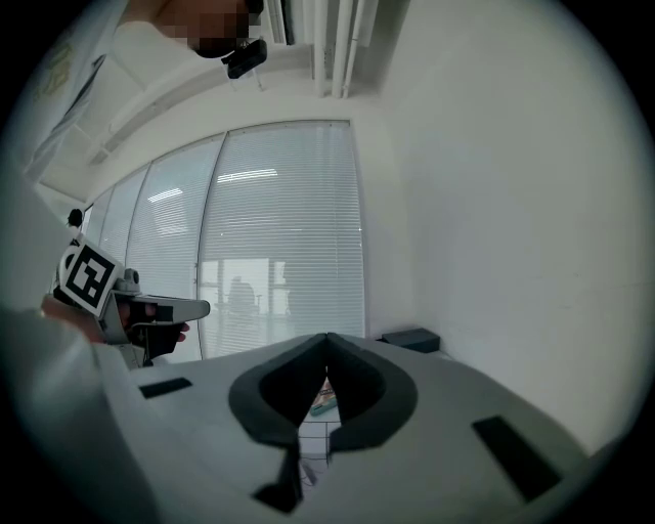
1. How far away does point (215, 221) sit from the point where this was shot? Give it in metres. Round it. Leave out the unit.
0.87
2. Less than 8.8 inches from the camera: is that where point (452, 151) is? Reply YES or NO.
NO.
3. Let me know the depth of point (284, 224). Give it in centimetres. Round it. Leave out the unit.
88
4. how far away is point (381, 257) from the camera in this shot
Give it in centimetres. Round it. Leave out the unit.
85
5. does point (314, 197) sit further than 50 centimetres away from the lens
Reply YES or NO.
YES.
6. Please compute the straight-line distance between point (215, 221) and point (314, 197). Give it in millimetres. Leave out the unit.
673
